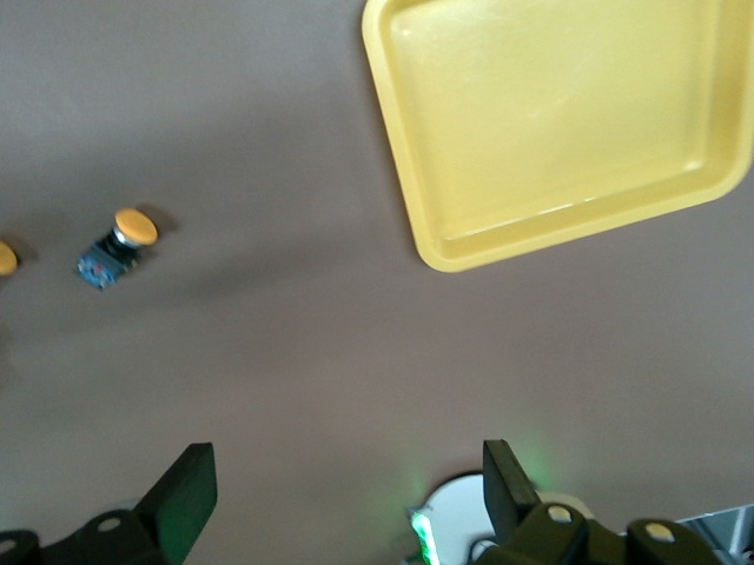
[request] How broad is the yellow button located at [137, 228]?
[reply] around 0.039 meters
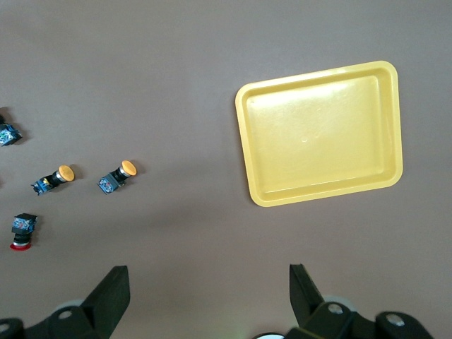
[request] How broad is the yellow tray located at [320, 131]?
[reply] around 0.332 meters
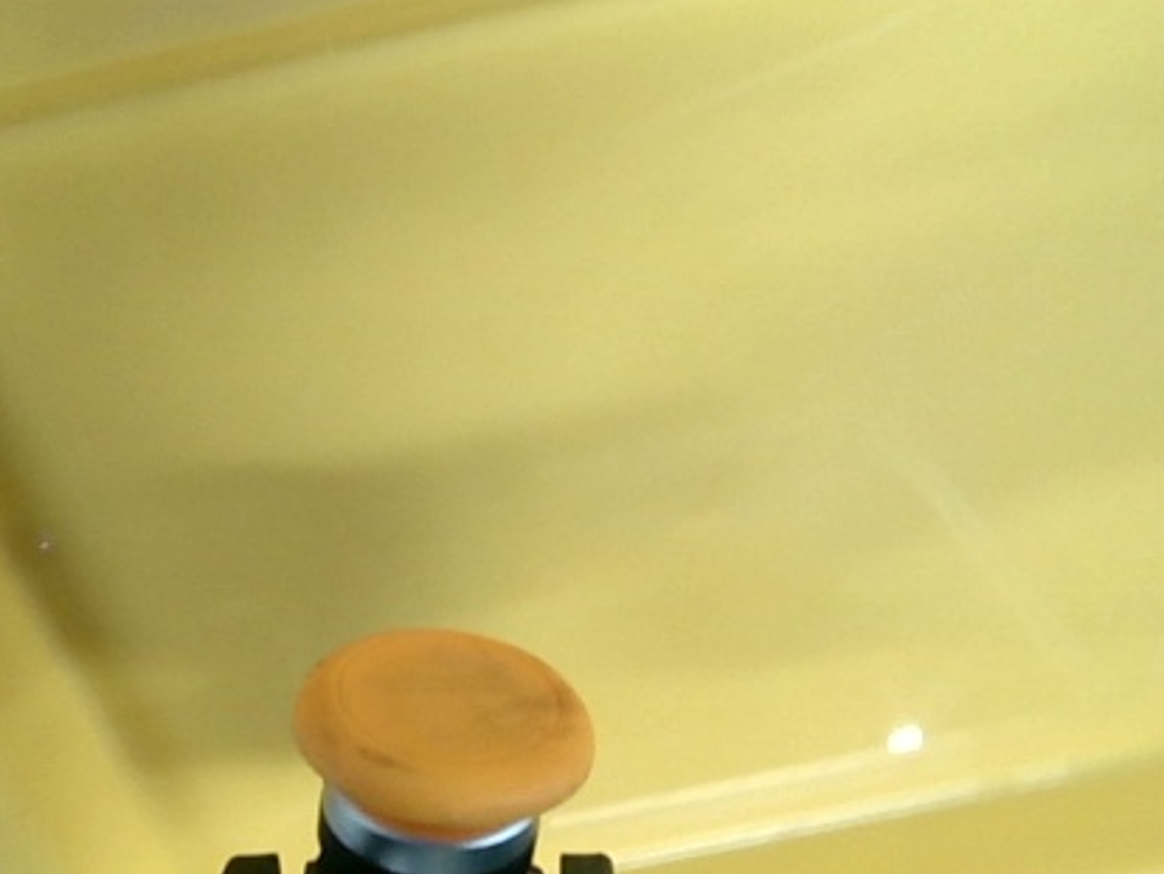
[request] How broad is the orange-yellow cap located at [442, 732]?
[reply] around 0.037 meters
